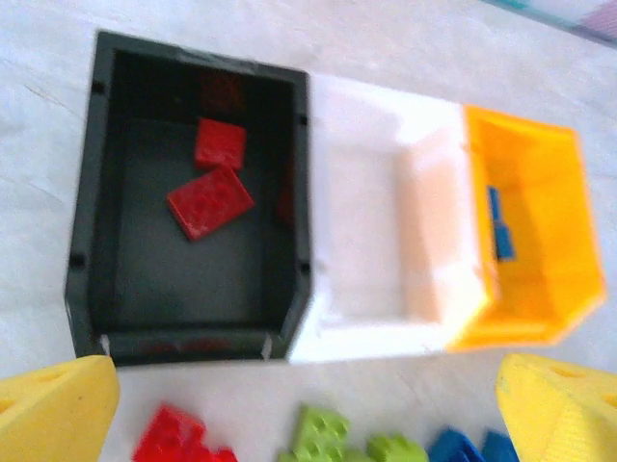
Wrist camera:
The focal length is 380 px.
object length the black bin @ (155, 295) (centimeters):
17.9
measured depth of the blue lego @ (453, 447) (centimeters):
28.3
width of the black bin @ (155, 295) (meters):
0.117
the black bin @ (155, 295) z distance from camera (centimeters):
25.2
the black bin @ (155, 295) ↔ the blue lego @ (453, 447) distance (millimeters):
246
